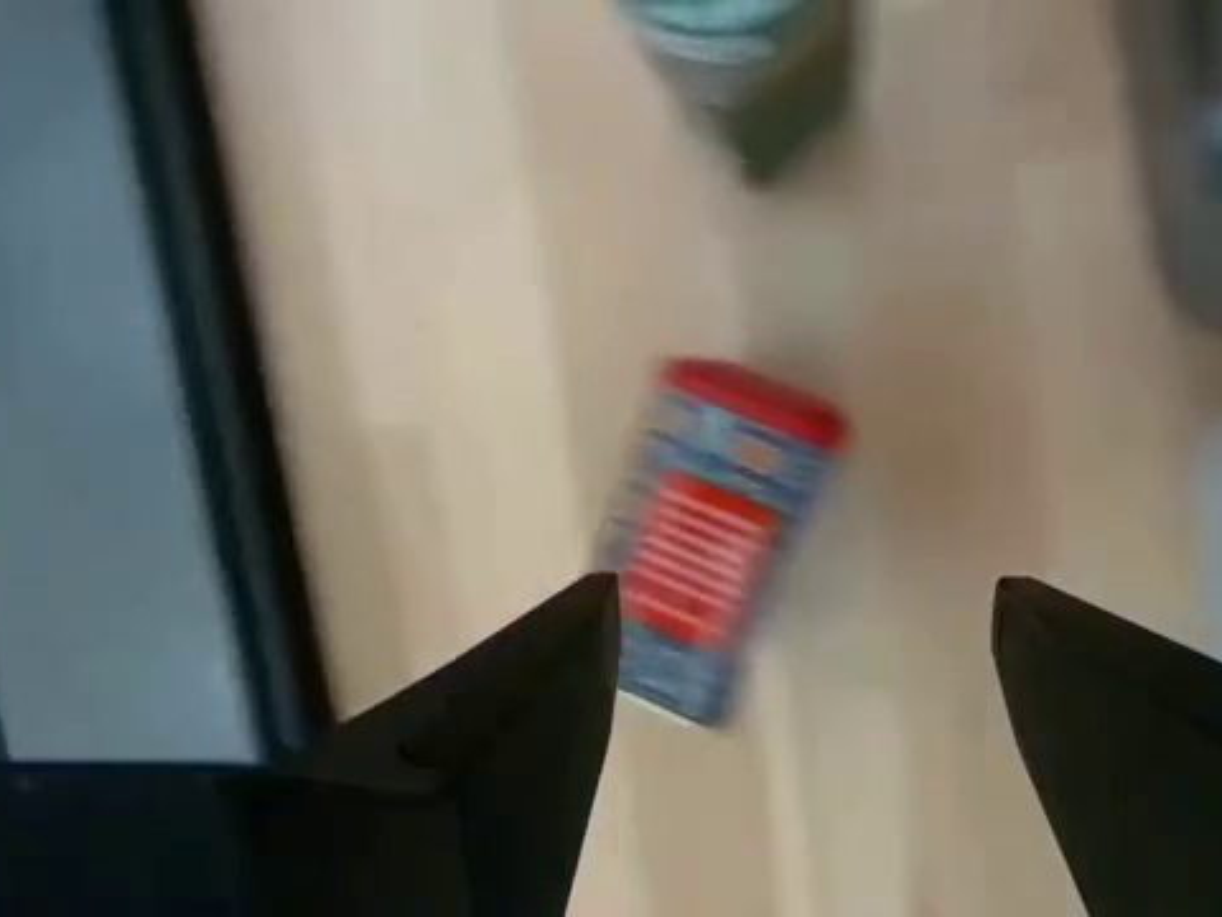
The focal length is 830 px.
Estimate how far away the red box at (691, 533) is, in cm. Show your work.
Physical size ≈ 4.1 cm
Edge pixels: (613, 501), (778, 569)
Apparent size = sqrt((778 - 613)^2 + (569 - 501)^2) = 178 px
Depth = focal length * physical size / apparent size = 830 * 4.1 / 178 = 19.1 cm
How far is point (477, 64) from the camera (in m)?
0.253
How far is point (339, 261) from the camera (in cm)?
26.7
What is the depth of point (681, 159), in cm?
24.7
